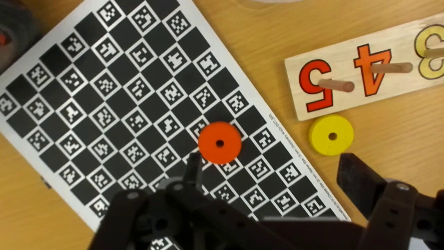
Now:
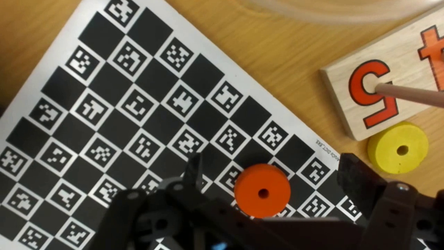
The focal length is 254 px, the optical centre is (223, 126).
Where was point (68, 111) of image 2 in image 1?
[90, 47]
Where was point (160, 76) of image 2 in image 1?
[162, 36]
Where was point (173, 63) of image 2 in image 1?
[174, 29]
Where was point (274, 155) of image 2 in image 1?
[235, 118]
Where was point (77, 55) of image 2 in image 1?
[107, 7]
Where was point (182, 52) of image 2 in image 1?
[183, 22]
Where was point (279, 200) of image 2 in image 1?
[230, 152]
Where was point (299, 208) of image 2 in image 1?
[246, 166]
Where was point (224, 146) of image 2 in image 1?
[198, 101]
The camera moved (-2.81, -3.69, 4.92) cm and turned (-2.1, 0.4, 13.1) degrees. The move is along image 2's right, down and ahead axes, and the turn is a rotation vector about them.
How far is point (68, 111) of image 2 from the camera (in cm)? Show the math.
Same point in image 1: (90, 47)
Lens distortion: small
With the camera's turn undone = (90, 47) rotated by (2.1, -0.4, -13.1) degrees = (71, 69)
Shift in y = 69 - 111 = -42 px
Pixels from centre = 69 - 126 = -57 px
Depth = (focal length · move down - pixels from centre · move ahead) / shift = (254 · (-3.69) - (-57) · 4.92) / (-42) = (-937.26 - (-280.44)) / (-42) = -656.82 / (-42) = 15.6 cm
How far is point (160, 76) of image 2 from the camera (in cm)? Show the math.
Same point in image 1: (162, 36)
Lens distortion: small
With the camera's turn undone = (162, 36) rotated by (2.1, -0.4, -13.1) degrees = (139, 42)
Shift in y = 42 - 76 = -34 px
Pixels from centre = 42 - 126 = -84 px
Depth = (focal length · move down - pixels from centre · move ahead) / shift = (254 · (-3.69) - (-84) · 4.92) / (-34) = (-937.26 - (-413.28)) / (-34) = -523.98 / (-34) = 15.4 cm
